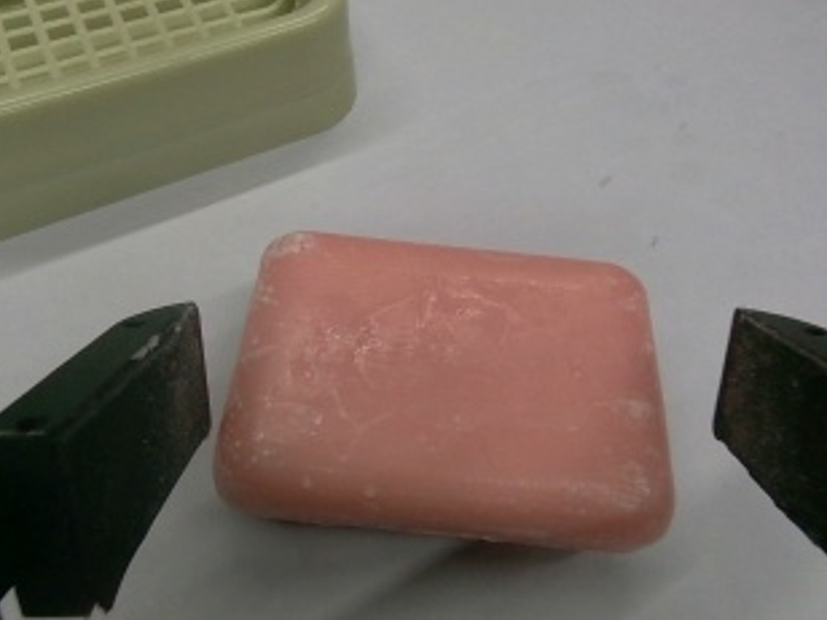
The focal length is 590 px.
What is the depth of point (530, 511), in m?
0.091
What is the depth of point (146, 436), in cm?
7.5
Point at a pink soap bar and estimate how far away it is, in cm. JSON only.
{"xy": [444, 409], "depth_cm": 9.6}
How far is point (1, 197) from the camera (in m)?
0.135
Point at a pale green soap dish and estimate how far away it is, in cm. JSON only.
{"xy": [41, 92], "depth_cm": 12.3}
